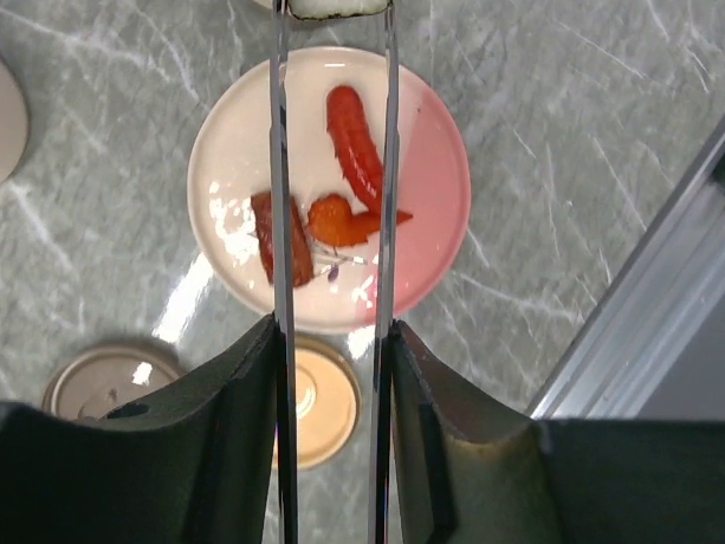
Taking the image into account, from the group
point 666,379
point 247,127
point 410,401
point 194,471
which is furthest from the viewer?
point 666,379

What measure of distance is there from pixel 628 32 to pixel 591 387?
295 mm

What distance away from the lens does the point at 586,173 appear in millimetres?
378

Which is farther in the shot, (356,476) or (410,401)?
(356,476)

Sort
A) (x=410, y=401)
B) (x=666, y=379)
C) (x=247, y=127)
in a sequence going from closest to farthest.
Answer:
(x=410, y=401), (x=247, y=127), (x=666, y=379)

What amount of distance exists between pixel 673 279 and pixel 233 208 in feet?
1.23

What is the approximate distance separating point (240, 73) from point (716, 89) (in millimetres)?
380

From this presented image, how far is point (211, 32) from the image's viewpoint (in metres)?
0.33

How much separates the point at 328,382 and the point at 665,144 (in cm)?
33.9

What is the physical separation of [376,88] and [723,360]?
395 mm

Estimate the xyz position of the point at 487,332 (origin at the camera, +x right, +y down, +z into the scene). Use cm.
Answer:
(10.6, 5.2, 39.3)

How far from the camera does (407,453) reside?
8.9 cm

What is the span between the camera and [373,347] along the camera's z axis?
0.38 metres

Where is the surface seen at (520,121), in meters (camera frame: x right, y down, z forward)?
(0.125, -0.118, 0.364)

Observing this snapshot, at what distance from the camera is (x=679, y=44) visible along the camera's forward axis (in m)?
0.37

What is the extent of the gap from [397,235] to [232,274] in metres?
0.13

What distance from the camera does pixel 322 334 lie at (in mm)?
374

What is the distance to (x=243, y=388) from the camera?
9.0cm

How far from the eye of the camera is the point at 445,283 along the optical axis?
1.249 ft

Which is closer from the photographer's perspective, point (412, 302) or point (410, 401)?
point (410, 401)

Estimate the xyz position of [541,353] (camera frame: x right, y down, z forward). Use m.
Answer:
(0.155, 0.070, 0.403)

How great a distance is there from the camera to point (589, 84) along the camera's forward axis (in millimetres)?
365
